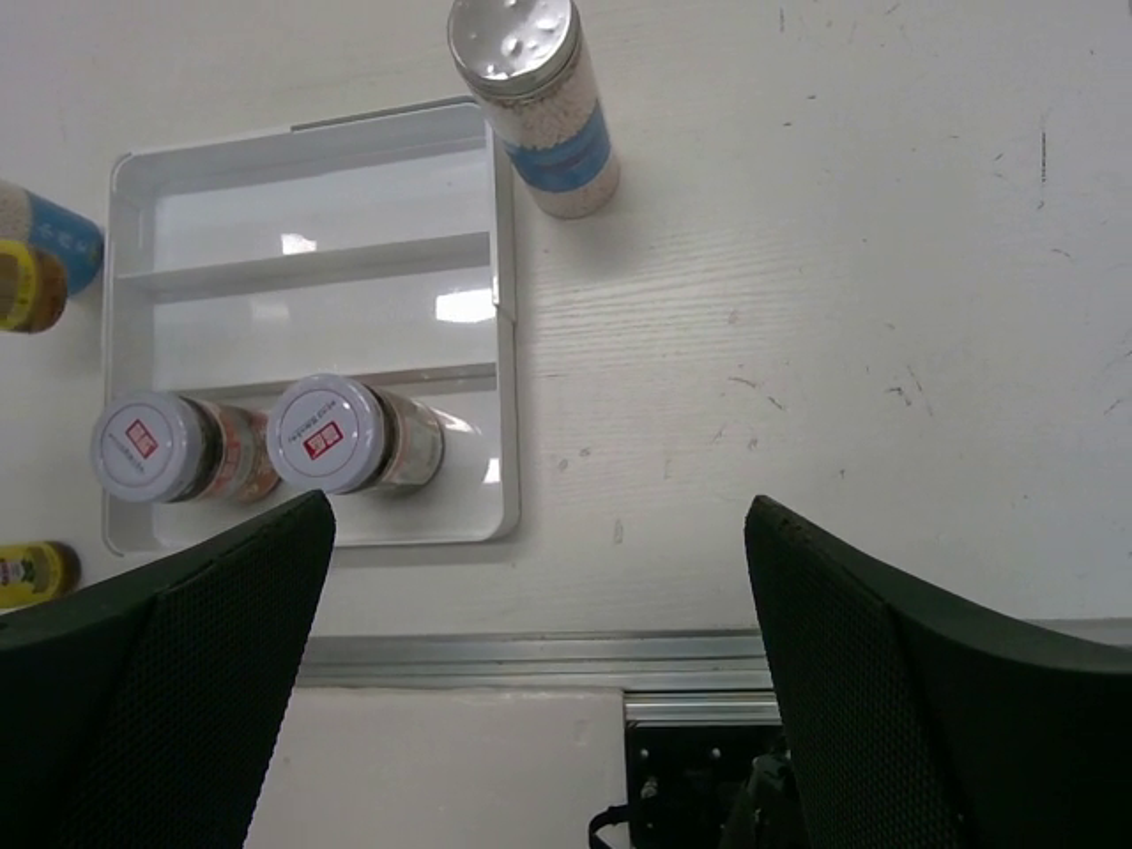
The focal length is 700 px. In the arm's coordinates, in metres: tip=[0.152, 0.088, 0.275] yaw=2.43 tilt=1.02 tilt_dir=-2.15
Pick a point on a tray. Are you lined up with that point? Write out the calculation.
Tray: pixel (276, 257)
Going straight down, the gripper lands at: (651, 517)
Gap right in the image ~ -0.235 m
Gap up in the image ~ 0.163 m
Image right, in the arm's axes = (cos(yaw), sin(yaw)) = (cos(2.43), sin(2.43)) = (-0.757, 0.653)
Image up, in the arm's axes = (-sin(yaw), cos(yaw)) = (-0.653, -0.757)
Move = gap right * image right + gap up * image up = -0.235 * (-0.757, 0.653) + 0.163 * (-0.653, -0.757) = (0.071, -0.277) m
New position = tip + move = (0.152, 0.088) + (0.071, -0.277) = (0.223, -0.189) m
Distance to move = sqrt(0.071**2 + (-0.277)**2) = 0.286 m
Lined up (within 0.02 m)? 0.286 >= 0.02, so no
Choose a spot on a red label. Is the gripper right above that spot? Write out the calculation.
Red label: pixel (328, 437)
Going straight down, the gripper lands at: (651, 517)
Gap right in the image ~ -0.151 m
Gap up in the image ~ 0.037 m
Image right, in the arm's axes = (cos(yaw), sin(yaw)) = (cos(2.43), sin(2.43)) = (-0.757, 0.653)
Image up, in the arm's axes = (-sin(yaw), cos(yaw)) = (-0.653, -0.757)
Move = gap right * image right + gap up * image up = -0.151 * (-0.757, 0.653) + 0.037 * (-0.653, -0.757) = (0.090, -0.127) m
New position = tip + move = (0.152, 0.088) + (0.090, -0.127) = (0.242, -0.039) m
Distance to move = sqrt(0.090**2 + (-0.127)**2) = 0.156 m
Lined up (within 0.02 m)? 0.156 >= 0.02, so no
